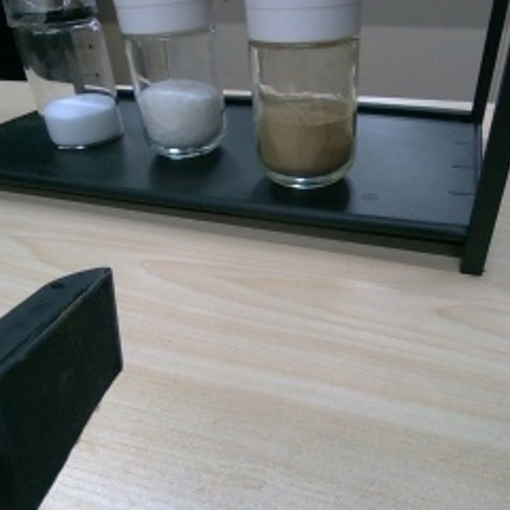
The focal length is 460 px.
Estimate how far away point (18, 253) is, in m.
0.246
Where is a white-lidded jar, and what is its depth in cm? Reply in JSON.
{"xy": [164, 26], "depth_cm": 26.9}
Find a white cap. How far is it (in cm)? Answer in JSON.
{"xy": [281, 26], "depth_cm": 22.1}
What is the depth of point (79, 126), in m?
0.338
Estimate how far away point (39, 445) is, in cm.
6.6
